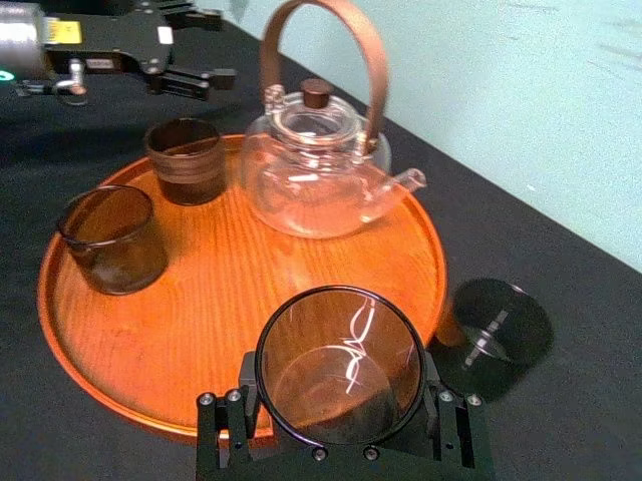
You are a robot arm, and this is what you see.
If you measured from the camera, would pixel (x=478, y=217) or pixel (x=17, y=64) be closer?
pixel (x=17, y=64)

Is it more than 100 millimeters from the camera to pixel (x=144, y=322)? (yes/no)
yes

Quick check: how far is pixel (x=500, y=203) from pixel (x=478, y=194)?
24 millimeters

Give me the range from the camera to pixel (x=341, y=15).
260 millimeters

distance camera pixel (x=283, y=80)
614 millimeters

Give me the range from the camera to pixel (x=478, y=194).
439 millimeters

